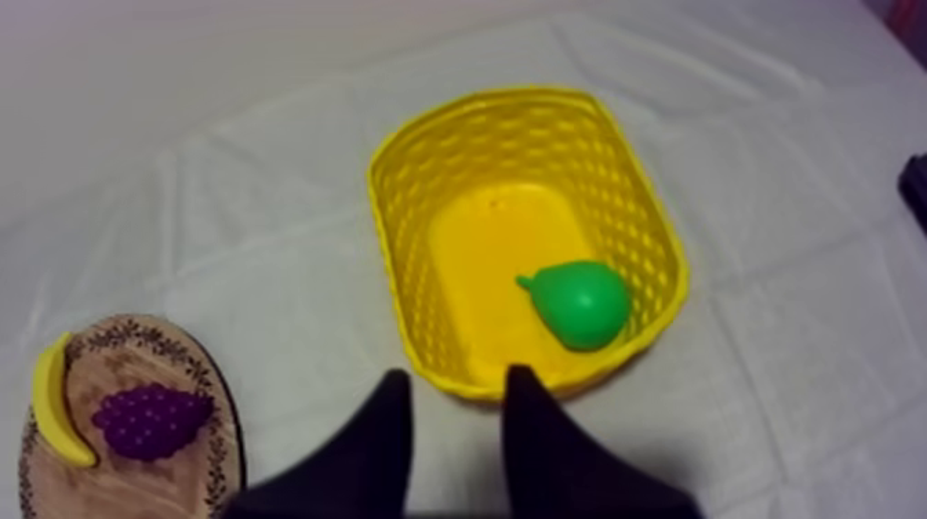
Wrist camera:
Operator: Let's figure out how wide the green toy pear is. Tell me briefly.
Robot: Maybe 6.2 cm.
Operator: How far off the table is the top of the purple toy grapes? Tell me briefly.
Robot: Its top is 5.3 cm up.
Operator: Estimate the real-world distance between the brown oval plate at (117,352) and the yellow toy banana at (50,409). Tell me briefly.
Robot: roughly 9.8 cm
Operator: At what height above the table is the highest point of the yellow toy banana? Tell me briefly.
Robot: It reaches 3.7 cm.
